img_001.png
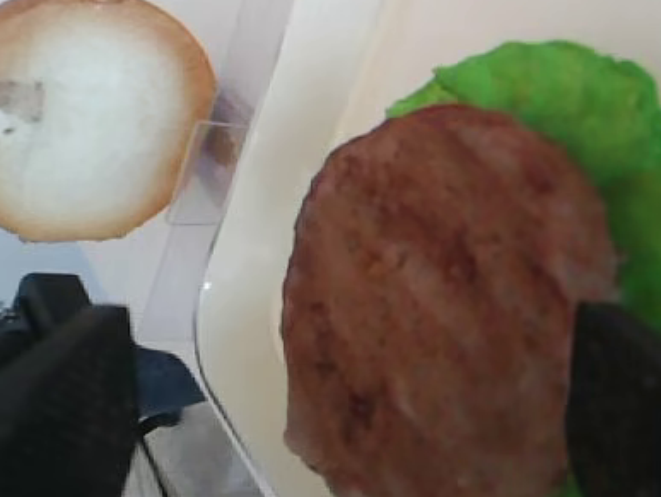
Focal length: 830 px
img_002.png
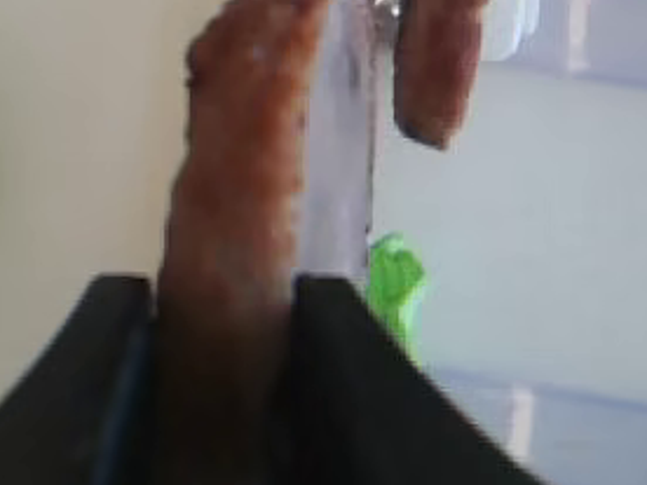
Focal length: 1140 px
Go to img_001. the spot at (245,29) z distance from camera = 26.3 cm
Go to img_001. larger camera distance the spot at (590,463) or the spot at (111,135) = the spot at (111,135)
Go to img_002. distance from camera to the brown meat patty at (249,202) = 11.0 cm
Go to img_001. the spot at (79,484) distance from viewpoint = 10.4 cm
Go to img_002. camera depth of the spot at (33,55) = 33.8 cm
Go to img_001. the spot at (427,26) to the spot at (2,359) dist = 31.3 cm
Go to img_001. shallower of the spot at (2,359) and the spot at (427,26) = the spot at (427,26)
